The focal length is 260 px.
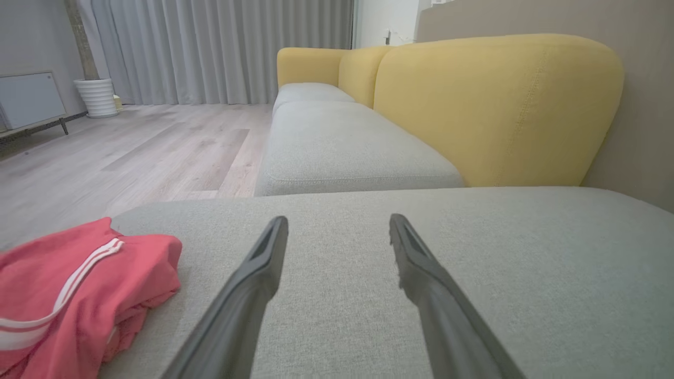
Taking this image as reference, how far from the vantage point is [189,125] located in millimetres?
2389

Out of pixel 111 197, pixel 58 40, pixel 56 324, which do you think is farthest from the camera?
pixel 58 40

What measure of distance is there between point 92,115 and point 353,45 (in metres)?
3.058

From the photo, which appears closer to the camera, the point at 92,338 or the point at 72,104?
the point at 92,338

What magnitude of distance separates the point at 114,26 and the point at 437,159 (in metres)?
4.132

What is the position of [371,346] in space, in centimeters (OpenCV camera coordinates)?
(2.9, 12.3, 21.6)

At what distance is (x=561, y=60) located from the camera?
0.538 meters

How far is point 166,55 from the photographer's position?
3.122 meters

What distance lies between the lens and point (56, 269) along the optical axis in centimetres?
21.2

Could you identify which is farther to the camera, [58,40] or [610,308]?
[58,40]

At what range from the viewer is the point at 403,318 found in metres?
0.239

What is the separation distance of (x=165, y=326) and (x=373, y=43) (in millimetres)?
2868

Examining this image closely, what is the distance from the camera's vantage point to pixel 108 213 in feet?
3.406

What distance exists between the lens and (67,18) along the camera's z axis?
87.76 inches

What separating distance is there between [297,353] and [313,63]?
2872 millimetres

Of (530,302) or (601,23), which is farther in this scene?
(601,23)

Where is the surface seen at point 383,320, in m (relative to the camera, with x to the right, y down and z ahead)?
(0.043, 0.110, 0.236)

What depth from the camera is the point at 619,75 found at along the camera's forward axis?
1.851 feet

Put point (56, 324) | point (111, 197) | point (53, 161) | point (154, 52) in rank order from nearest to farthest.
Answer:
point (56, 324) < point (111, 197) < point (53, 161) < point (154, 52)

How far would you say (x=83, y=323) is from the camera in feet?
0.552

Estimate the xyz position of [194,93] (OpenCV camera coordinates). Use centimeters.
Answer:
(-190.7, -143.5, 337.3)

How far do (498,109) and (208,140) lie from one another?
1.976 m

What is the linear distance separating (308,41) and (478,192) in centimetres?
358.1
